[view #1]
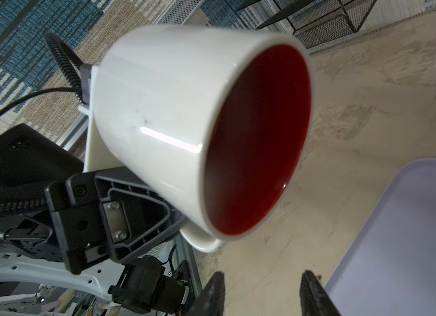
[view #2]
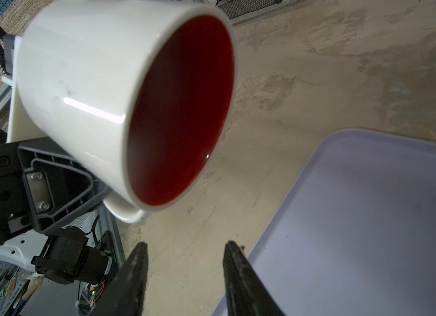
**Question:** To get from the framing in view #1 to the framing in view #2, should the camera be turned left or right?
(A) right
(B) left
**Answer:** A

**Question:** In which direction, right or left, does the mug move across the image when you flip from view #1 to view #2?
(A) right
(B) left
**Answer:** B

